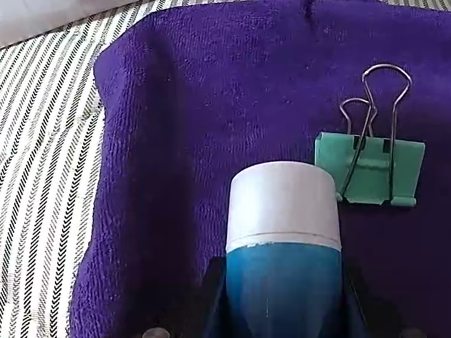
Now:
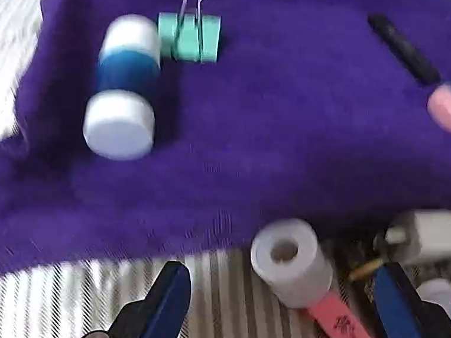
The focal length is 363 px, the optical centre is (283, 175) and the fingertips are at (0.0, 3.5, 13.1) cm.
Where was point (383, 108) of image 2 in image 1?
out of view
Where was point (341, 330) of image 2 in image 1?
out of view
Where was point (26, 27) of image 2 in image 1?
[79, 111]
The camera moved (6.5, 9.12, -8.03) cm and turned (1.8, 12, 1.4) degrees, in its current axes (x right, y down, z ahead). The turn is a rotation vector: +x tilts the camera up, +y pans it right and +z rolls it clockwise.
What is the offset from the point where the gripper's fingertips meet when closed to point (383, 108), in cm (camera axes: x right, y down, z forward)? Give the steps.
In image 1: out of view, so can't triangulate
Estimated depth ≈ 24.2 cm
Right of the camera ≈ 6.9 cm
Down from the camera ≈ -4.6 cm
From the fingertips = (right, down, depth) - fingertips = (6.9, -4.6, 24.2) - (0.0, 3.5, 13.1) = (6.9, -8.1, 11.1) cm
Would closing now pinch that exact spot? no
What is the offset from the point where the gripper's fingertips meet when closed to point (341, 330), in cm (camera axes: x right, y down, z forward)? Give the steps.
In image 1: out of view, so can't triangulate
Estimated depth ≈ 15.7 cm
Right of the camera ≈ 2.7 cm
Down from the camera ≈ 7.3 cm
From the fingertips = (right, down, depth) - fingertips = (2.7, 7.3, 15.7) - (0.0, 3.5, 13.1) = (2.7, 3.8, 2.6) cm
Would closing now pinch that exact spot? no
